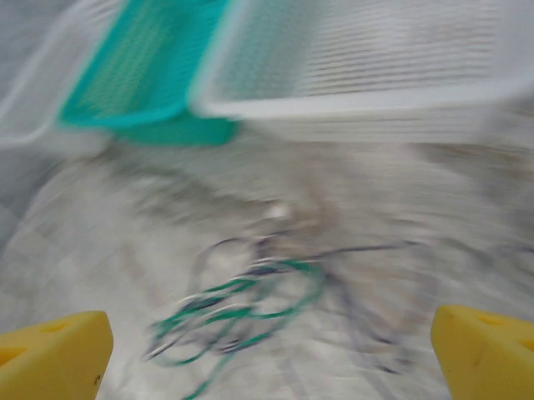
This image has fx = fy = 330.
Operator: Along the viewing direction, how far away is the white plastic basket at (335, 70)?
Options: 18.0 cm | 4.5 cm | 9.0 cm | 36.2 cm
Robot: 36.2 cm
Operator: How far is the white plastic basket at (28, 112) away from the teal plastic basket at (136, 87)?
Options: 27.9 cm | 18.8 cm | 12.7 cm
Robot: 27.9 cm
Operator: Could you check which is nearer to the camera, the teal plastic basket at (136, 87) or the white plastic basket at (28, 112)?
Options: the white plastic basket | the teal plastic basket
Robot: the teal plastic basket
